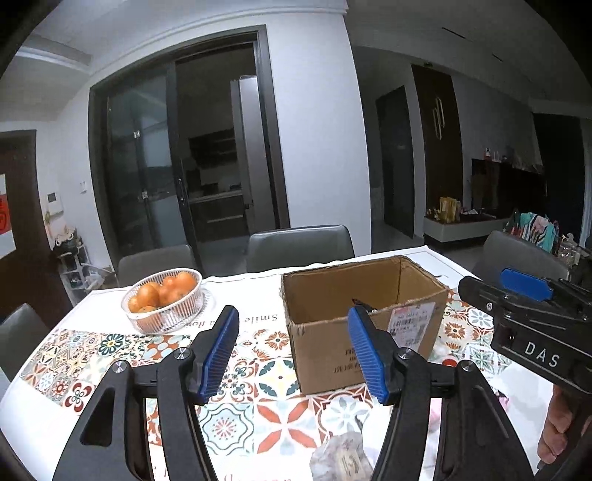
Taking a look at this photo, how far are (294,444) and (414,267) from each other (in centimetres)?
34.2

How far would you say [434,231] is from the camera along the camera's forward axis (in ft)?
7.33

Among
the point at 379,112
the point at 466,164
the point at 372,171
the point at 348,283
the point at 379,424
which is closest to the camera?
the point at 379,424

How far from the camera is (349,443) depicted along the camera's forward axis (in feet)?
0.71

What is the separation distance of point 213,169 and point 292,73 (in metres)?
2.48

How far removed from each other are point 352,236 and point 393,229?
2044mm

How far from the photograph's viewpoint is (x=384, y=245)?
270.0 cm

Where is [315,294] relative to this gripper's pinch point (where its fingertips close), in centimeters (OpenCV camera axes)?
(4.0, 4.2, 27.4)

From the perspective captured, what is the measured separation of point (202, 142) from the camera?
308.7 cm

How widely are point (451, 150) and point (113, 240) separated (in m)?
3.74

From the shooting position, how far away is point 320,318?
423 mm

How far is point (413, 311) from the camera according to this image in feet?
0.87

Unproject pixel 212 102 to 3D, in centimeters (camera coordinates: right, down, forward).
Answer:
(-125.8, -231.6, 281.3)

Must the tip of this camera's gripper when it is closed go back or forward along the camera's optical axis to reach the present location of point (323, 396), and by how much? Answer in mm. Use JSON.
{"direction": "forward", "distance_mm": 172}

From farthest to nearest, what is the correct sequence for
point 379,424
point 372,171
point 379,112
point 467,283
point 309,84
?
point 372,171, point 379,112, point 309,84, point 379,424, point 467,283

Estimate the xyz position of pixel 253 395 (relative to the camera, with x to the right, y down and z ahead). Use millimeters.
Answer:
(-65, 236, 316)

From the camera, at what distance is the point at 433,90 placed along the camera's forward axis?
183.3cm

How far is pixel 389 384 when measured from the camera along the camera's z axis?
64mm

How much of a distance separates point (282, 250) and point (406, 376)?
28.86 inches

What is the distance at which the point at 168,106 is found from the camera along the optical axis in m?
1.24

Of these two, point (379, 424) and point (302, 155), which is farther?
point (302, 155)

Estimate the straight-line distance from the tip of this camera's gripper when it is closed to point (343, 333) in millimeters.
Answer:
160

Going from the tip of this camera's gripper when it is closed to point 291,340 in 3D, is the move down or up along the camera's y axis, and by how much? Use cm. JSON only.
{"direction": "down", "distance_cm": 7.5}

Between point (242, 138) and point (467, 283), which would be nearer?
point (467, 283)

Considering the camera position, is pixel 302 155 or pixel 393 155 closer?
pixel 302 155

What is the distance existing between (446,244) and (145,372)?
282.1 centimetres

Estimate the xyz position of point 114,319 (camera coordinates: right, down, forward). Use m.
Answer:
(-0.563, 0.213, 0.528)
